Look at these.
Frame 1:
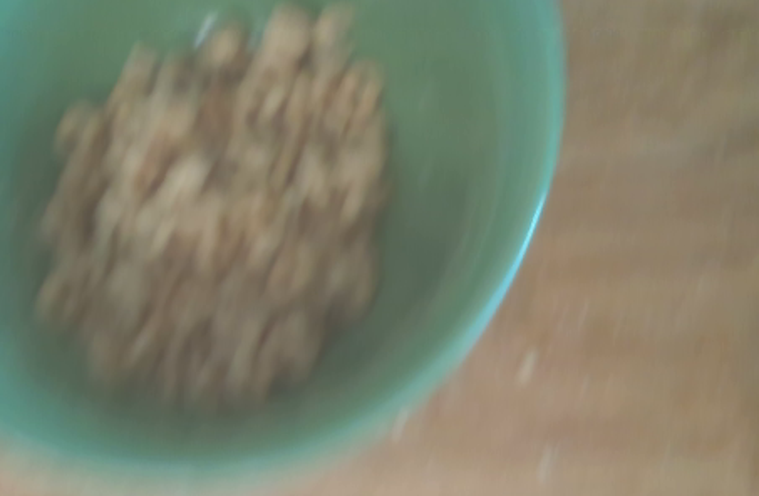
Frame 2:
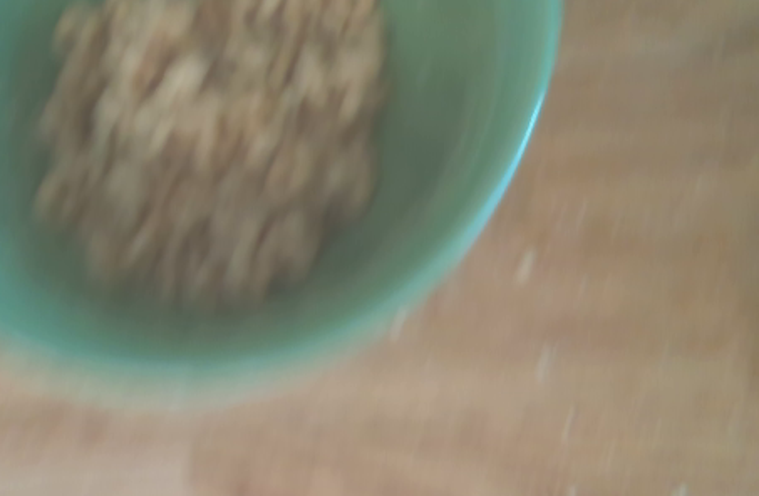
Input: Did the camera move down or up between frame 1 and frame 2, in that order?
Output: down
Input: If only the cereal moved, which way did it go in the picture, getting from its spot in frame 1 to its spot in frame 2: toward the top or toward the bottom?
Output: toward the top
